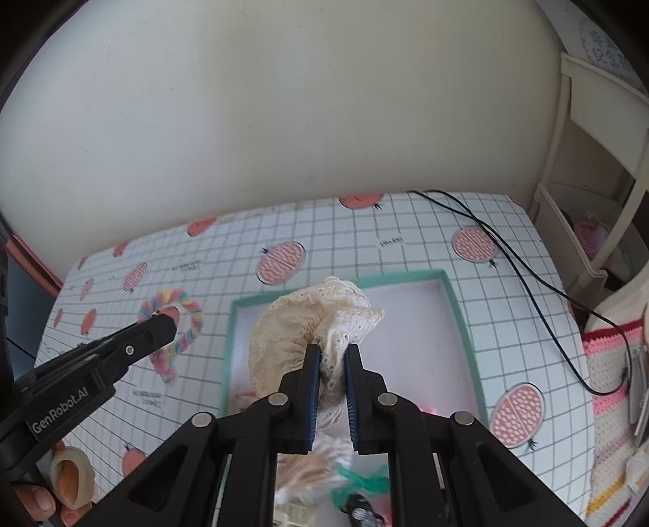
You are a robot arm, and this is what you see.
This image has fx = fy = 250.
Seen from the camera, point column 310, row 168 lies at a depth of 36.6 cm.
The z-distance from the camera to point column 500, row 128 is 26.1 cm.
Looking through the camera, point column 447, row 255 is about 27.7 cm away.
In the depth comparison of point column 306, row 205 and point column 370, row 117, the closer one is point column 370, row 117.
From the look of it, point column 277, row 135 is 31.7 cm from the camera.
The depth of point column 182, row 99 is 25.0 cm.
